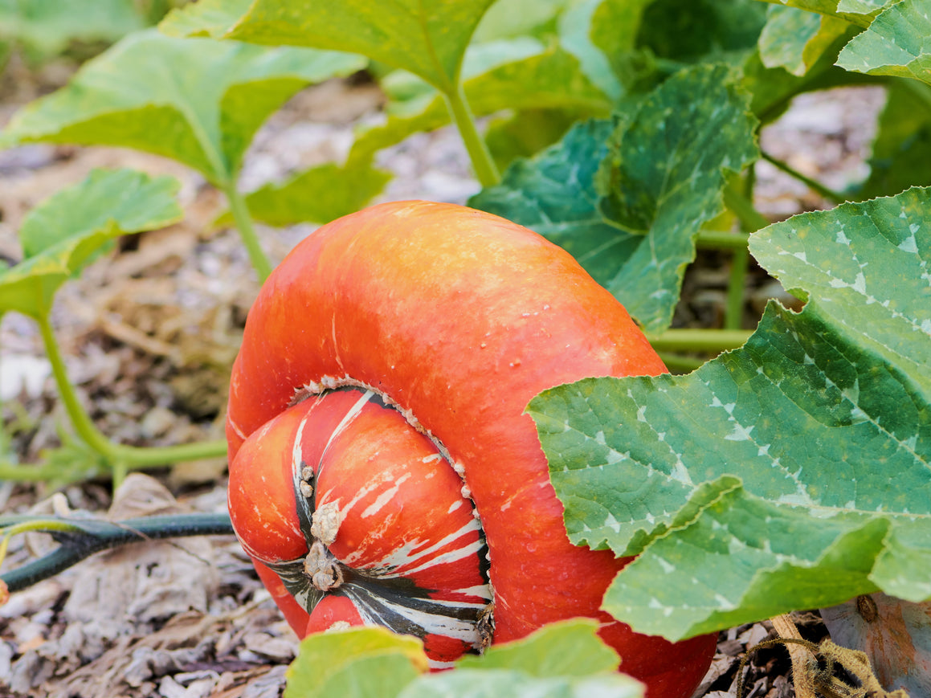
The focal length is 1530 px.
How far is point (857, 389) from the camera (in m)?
0.652
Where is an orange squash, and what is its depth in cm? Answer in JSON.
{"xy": [427, 434], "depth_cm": 66.7}
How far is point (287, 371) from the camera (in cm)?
72.4
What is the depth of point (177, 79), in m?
1.057
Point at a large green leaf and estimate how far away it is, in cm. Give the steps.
Pixel: (636, 186)
Edge pixels: (562, 246), (748, 95)
Size in the image = √((748 − 562)² + (246 − 95)²) = 240 px
True size ≈ 13.2 cm
Distance = focal length × true size ÷ size in the image = 1530 × 13.2 ÷ 240 = 84.2 cm
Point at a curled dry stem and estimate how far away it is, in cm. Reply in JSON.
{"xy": [806, 684], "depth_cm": 67.9}
